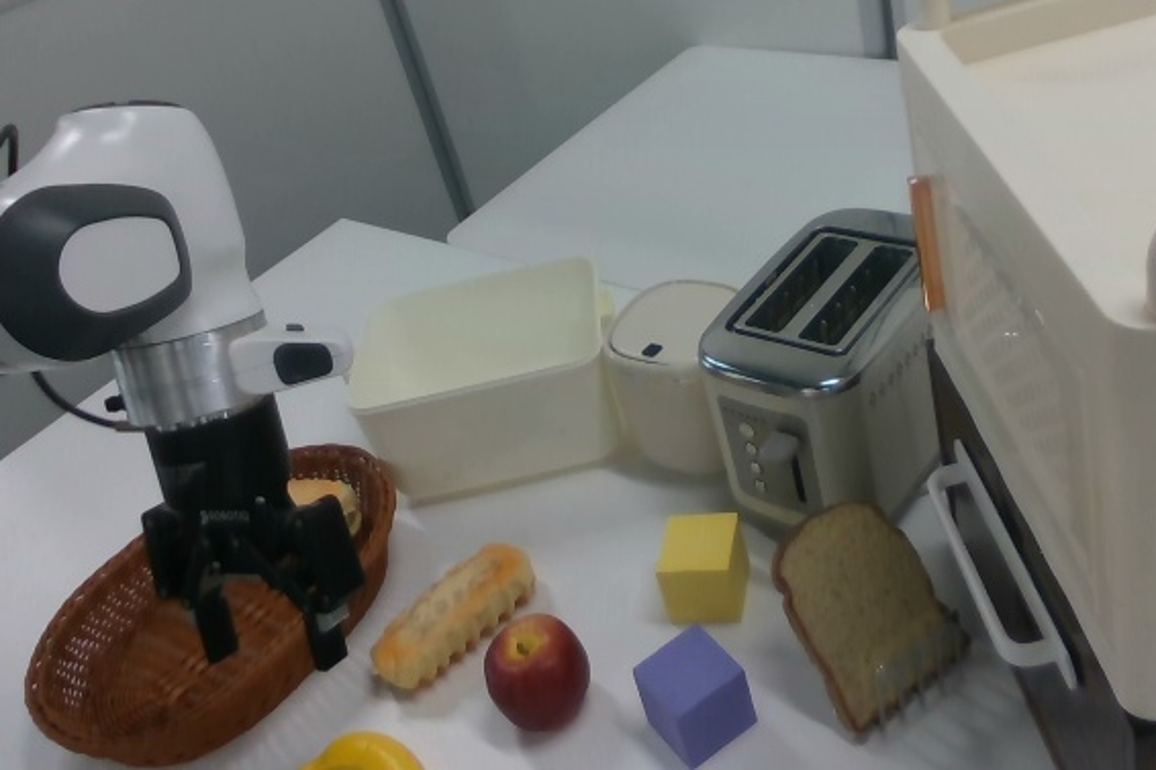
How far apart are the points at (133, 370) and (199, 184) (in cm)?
11.0
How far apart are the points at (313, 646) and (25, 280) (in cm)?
27.7
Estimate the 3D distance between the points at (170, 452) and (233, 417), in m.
0.05
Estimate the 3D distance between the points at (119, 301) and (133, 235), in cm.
3.5
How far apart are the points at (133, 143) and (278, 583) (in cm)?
26.4
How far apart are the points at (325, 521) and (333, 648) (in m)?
0.08
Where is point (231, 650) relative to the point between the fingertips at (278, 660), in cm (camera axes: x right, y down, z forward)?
-3.7, 0.1, 2.4
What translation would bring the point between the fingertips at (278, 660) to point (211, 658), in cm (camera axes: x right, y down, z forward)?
-4.6, 0.2, 1.2
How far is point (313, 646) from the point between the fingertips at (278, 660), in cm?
5.0
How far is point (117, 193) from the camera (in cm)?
64.0
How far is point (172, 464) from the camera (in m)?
0.71
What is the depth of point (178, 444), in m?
0.70
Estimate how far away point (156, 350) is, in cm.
68.8
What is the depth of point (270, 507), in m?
0.73
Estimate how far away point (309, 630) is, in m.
0.73
